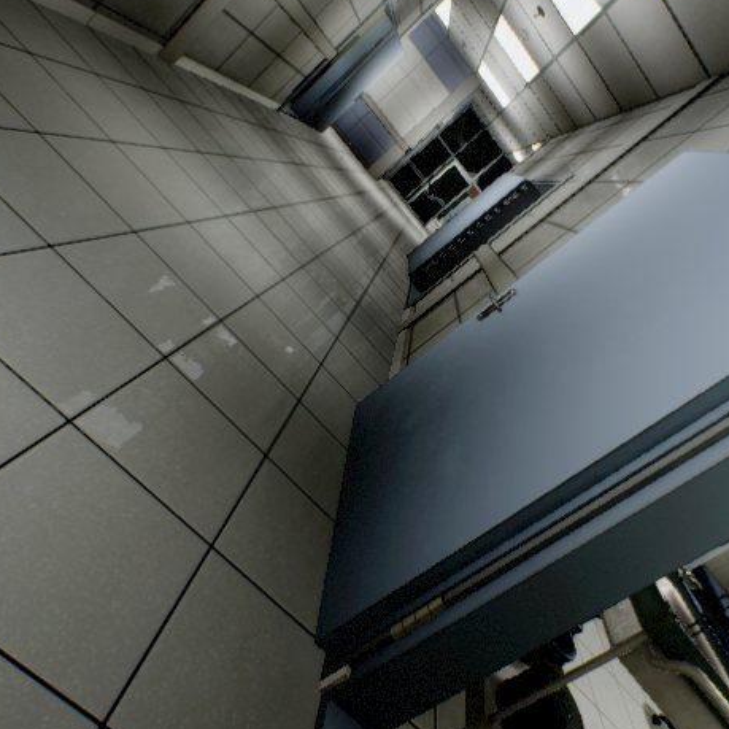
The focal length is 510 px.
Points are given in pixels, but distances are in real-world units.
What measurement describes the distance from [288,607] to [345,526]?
38 centimetres

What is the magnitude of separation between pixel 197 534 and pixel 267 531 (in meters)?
0.28

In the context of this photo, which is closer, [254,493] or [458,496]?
[458,496]

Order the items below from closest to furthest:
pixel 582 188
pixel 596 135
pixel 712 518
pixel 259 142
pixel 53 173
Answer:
pixel 712 518 < pixel 53 173 < pixel 582 188 < pixel 259 142 < pixel 596 135

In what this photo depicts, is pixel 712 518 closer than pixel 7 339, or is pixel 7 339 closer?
pixel 712 518

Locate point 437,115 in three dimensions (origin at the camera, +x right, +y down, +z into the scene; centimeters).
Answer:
(178, -590, 1181)

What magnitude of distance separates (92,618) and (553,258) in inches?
85.2

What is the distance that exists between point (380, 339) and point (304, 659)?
113 inches

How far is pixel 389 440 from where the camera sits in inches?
84.7

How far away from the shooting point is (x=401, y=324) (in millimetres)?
4908

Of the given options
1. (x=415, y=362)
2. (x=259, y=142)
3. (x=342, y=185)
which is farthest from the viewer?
(x=342, y=185)

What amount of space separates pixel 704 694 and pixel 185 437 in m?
1.62

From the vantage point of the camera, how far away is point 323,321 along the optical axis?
132 inches

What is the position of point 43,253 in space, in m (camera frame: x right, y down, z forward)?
(-1.01, -0.36, 1.73)

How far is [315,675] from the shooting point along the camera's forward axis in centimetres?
147

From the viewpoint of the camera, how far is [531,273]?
7.84 feet

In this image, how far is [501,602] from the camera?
1246 millimetres

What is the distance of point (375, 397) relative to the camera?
2674mm

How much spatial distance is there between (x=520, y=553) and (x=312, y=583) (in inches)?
29.7

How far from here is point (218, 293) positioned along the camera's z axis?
2.48m

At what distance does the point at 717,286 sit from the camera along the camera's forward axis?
1.33 metres

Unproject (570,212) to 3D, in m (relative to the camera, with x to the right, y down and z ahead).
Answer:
(1.60, -1.18, 3.76)
